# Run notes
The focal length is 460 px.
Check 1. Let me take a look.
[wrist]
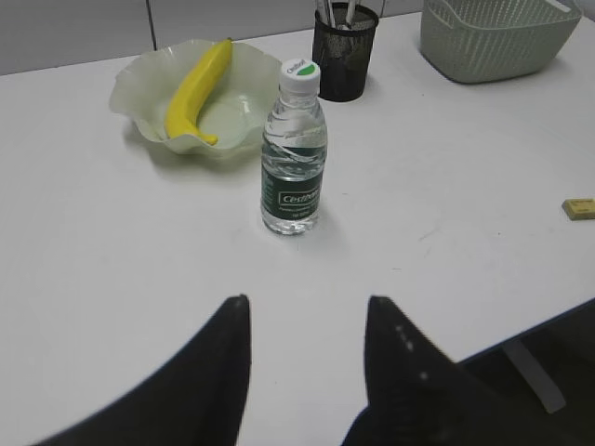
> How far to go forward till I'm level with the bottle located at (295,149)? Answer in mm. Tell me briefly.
About 267 millimeters along the axis.
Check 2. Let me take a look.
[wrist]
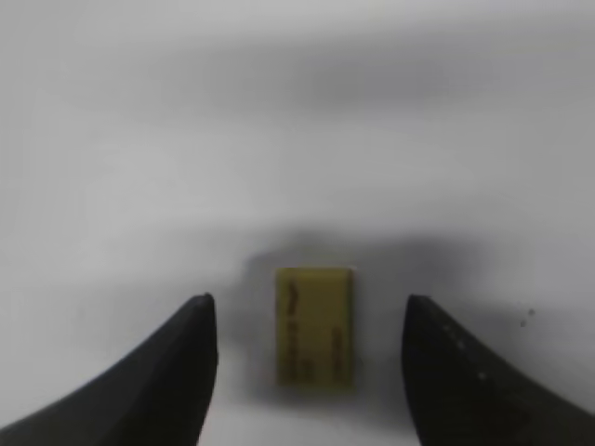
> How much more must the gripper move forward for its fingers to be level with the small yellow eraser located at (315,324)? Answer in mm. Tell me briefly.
8 millimeters along the approach axis.
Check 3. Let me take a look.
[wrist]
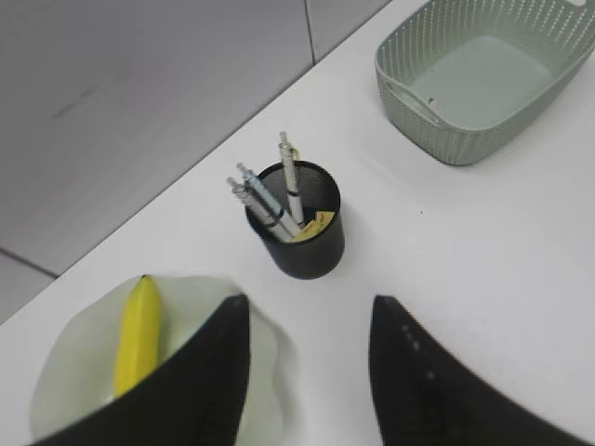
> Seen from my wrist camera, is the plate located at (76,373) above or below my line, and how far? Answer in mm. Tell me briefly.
Target offset 219 millimeters down.
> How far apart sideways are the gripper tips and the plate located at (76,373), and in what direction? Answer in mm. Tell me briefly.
205 millimeters to the left, approximately.
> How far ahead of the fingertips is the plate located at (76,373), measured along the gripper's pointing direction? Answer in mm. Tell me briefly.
Estimated 233 millimeters.
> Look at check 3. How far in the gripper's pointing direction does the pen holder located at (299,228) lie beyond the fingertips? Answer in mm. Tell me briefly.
About 278 millimeters.
